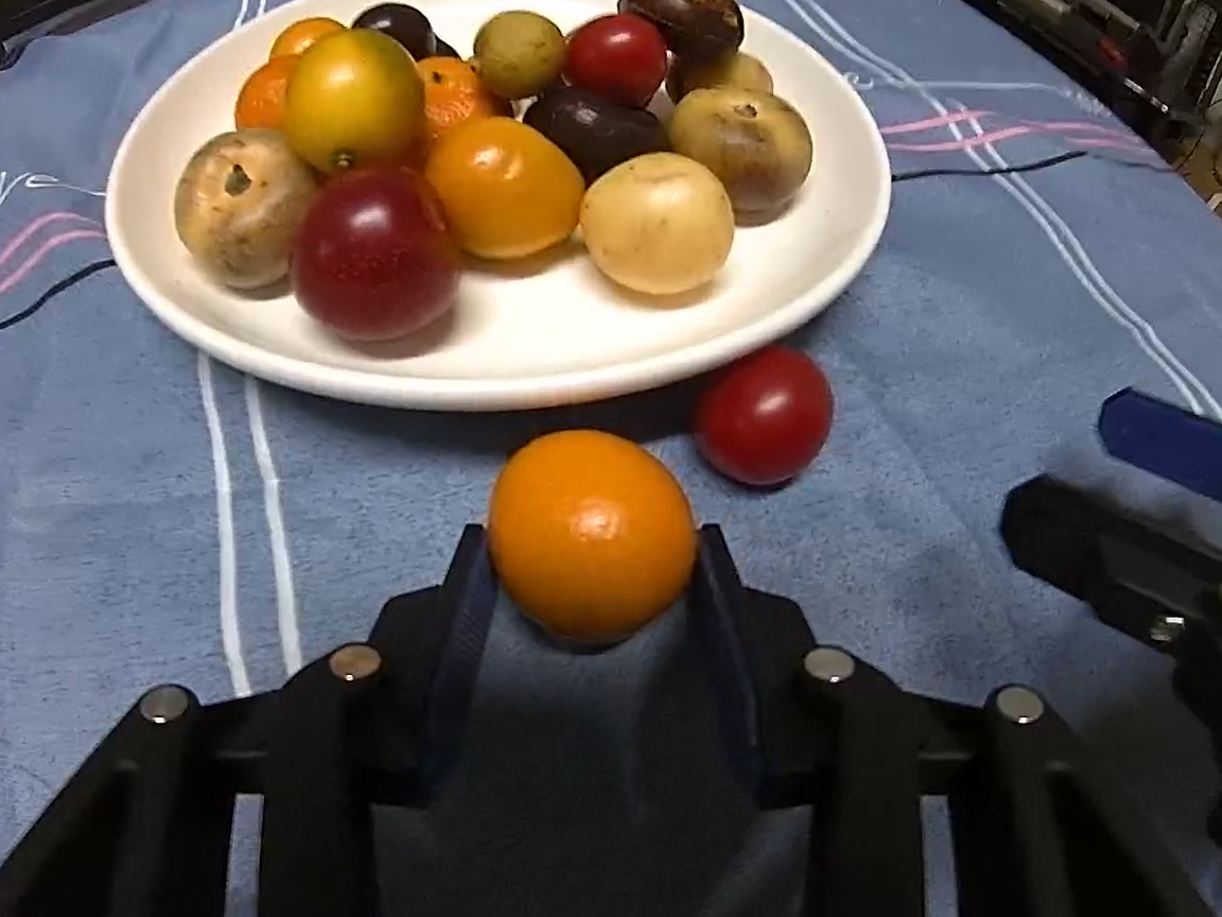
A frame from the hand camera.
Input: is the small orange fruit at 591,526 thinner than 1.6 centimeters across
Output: nope
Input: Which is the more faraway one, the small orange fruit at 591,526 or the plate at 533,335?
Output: the plate
